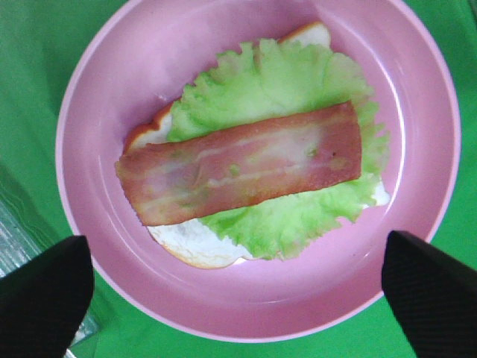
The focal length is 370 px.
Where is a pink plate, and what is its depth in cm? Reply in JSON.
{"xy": [154, 45], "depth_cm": 18.8}
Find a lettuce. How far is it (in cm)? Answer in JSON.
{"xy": [273, 78], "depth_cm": 18.3}
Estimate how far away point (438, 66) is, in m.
0.182
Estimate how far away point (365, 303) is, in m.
0.216
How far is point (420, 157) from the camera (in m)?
0.210
